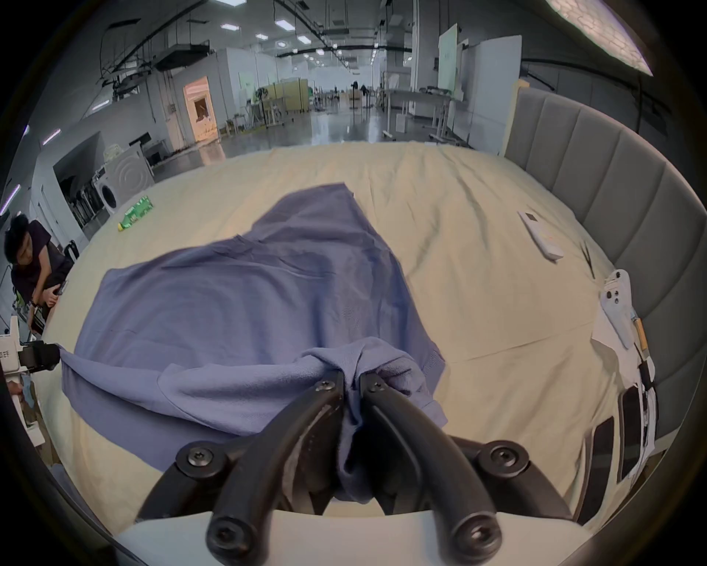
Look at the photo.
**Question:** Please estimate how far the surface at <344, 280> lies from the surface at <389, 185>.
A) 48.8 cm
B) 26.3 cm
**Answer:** B)

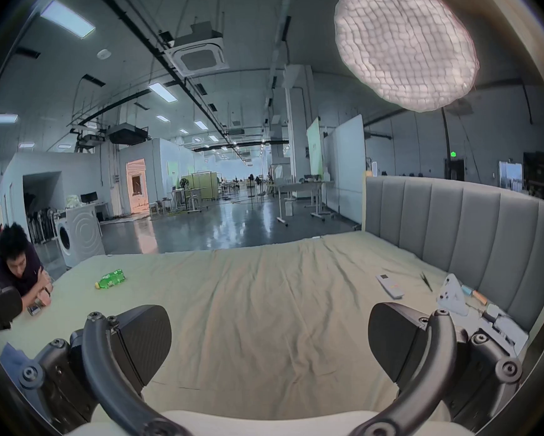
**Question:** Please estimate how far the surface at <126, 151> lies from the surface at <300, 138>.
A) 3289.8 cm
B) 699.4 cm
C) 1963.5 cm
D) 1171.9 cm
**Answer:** B)

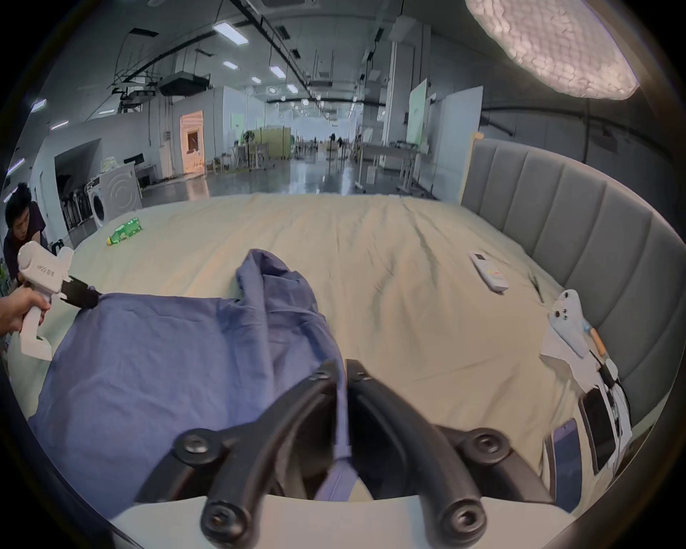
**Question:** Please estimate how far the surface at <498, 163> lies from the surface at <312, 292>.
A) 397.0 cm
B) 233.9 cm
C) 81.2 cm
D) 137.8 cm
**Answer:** C)

